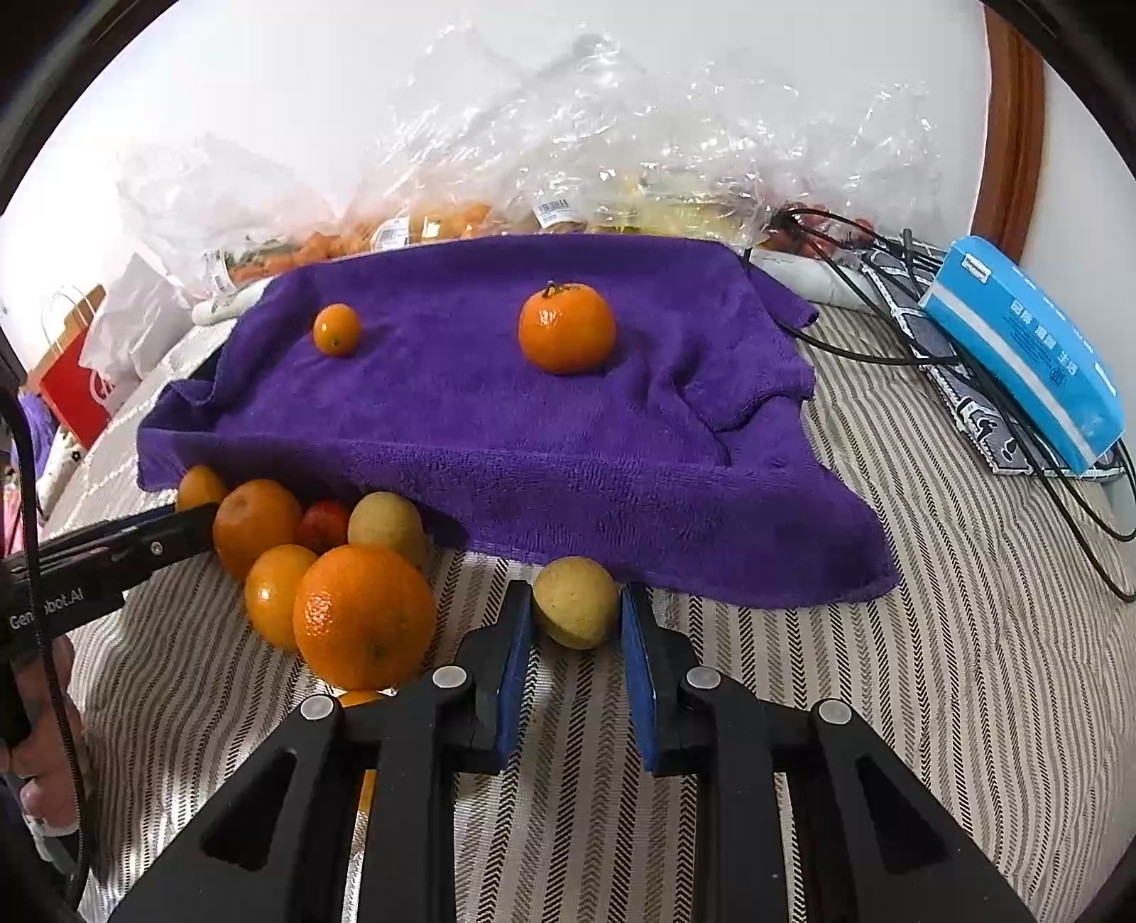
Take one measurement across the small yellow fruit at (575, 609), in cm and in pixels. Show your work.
Real size ≈ 2.5 cm
Edge pixels: (575, 556), (575, 650)
Size in the image = 650 − 556 = 94 px
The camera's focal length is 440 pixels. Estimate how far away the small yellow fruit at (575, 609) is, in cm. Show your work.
Depth = focal length × real size ÷ size in the image = 440 × 2.5 ÷ 94 = 11.7 cm
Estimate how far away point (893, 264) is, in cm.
22.6
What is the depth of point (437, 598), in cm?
13.6
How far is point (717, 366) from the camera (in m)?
0.181
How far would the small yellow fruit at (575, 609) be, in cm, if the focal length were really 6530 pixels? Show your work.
Depth = focal length × real size ÷ size in the image = 6530 × 2.5 ÷ 94 = 173.7 cm
